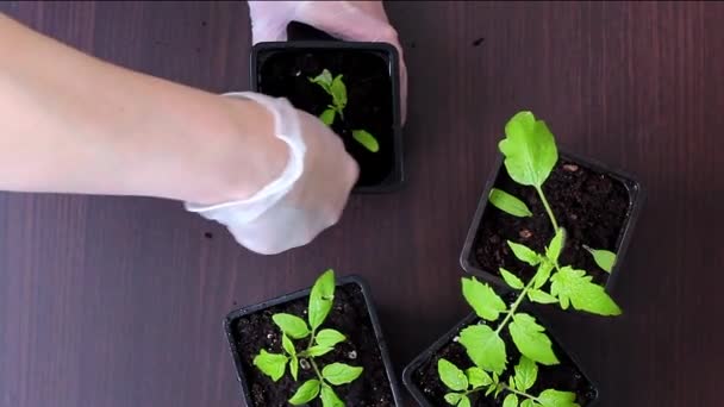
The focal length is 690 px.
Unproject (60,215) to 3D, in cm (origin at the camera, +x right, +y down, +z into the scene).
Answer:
(-29, 1, 66)

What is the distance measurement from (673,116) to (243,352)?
0.45 m

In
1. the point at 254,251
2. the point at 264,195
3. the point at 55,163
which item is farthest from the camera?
the point at 254,251

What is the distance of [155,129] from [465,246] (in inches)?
11.4

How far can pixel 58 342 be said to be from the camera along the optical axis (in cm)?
65

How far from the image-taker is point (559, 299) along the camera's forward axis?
53 cm

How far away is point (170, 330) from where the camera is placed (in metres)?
0.64

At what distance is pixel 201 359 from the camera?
64 centimetres

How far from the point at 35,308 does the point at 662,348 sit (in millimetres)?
579

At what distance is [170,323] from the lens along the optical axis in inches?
25.4

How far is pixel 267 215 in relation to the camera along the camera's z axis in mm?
529

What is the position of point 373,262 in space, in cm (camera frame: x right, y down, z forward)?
(1, 6, 65)

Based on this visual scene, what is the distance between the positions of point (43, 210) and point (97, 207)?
51mm

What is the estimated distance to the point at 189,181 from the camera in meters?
0.44

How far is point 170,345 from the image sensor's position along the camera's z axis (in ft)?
2.11

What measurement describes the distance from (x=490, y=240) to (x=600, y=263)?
9cm

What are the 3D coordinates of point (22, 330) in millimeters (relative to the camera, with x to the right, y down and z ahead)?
(-317, 118, 647)

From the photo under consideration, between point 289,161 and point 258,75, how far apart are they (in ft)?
0.47

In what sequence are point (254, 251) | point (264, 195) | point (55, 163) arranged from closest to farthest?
point (55, 163), point (264, 195), point (254, 251)

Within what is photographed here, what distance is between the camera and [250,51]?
63 cm

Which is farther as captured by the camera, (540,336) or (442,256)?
(442,256)

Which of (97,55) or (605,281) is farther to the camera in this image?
(97,55)

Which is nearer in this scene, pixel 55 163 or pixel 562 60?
pixel 55 163
